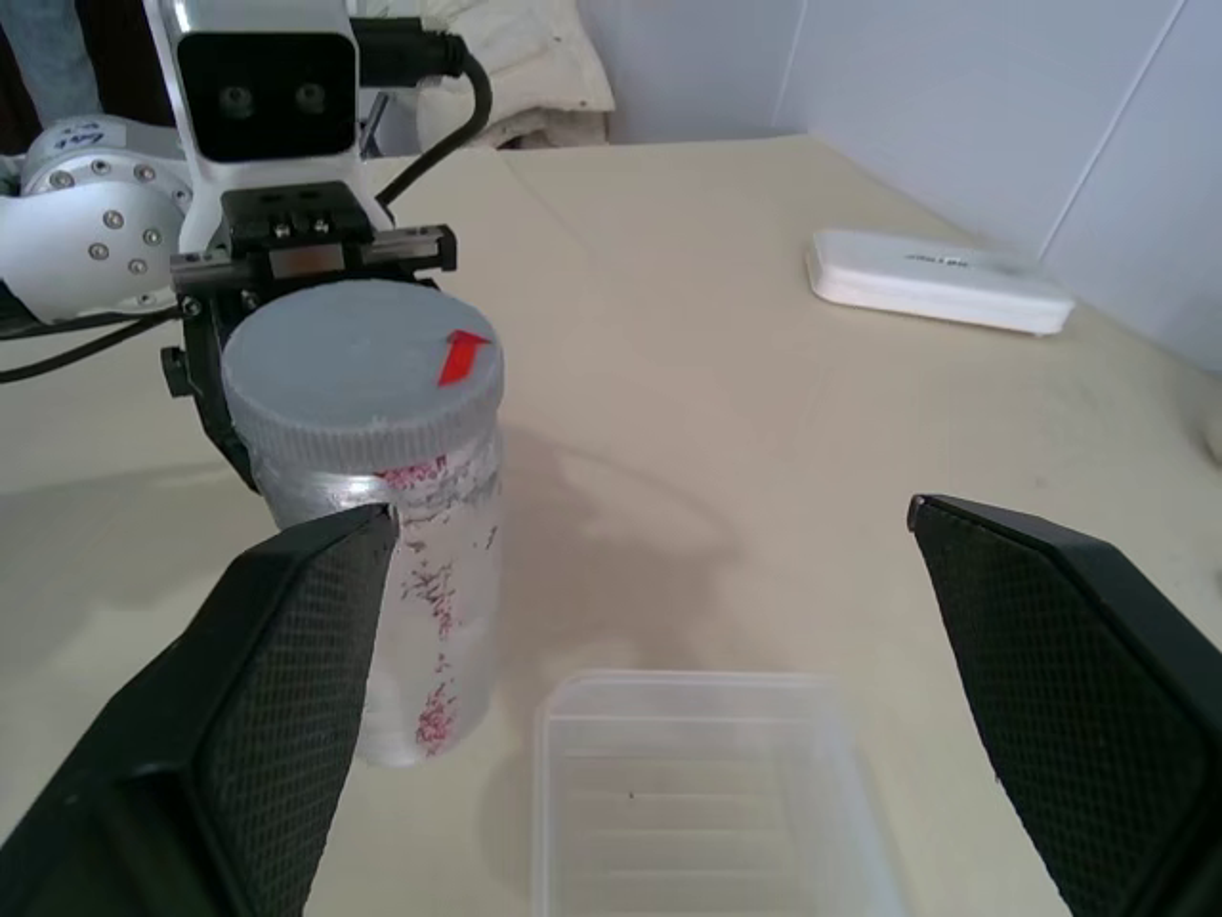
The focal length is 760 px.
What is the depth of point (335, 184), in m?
0.221
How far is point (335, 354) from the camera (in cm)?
14.0
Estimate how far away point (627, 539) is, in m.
0.376
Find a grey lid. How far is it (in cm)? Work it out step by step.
Position in the image: (333, 371)
Endpoints: (224, 377), (503, 377)
Apparent size = 503 - 224 = 279 px
Real size ~ 4.9 cm
Distance = focal length * real size / apparent size = 760 * 4.9 / 279 = 13.3 cm
